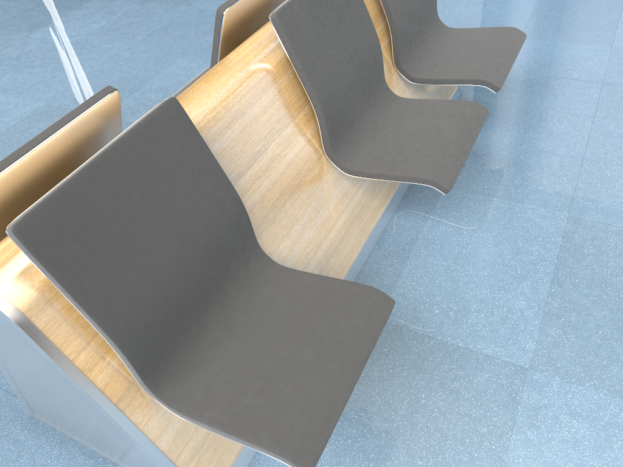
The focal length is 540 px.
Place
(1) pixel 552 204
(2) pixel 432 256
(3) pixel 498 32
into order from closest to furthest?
(2) pixel 432 256 < (1) pixel 552 204 < (3) pixel 498 32

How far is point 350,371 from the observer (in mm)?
1251

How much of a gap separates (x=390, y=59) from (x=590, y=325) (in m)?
1.25

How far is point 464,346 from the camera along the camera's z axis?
1.72 meters

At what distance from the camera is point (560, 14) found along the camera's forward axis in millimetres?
3346

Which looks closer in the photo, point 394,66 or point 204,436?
point 204,436

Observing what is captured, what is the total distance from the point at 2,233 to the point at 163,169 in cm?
39

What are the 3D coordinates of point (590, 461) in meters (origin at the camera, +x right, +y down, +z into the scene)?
(0.74, 0.60, 1.42)

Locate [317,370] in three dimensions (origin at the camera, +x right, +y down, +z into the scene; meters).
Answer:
(0.01, 0.32, 1.24)

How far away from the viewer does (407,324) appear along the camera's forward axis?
1.80m

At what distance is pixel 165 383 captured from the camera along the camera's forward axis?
1257mm

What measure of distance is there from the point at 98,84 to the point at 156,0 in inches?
53.3

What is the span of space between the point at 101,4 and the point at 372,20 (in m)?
3.22

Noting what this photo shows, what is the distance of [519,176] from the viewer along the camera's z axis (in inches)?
89.9

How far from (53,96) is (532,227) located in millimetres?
2860

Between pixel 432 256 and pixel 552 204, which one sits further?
pixel 552 204

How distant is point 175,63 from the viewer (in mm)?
3463

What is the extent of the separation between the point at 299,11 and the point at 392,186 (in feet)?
2.72

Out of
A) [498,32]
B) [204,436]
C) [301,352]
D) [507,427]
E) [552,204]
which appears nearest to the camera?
[301,352]

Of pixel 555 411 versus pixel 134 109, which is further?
pixel 134 109

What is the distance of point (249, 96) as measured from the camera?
5.09ft

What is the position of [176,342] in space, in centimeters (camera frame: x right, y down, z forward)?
(-32, 26, 128)

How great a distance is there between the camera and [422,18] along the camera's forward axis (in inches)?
92.2
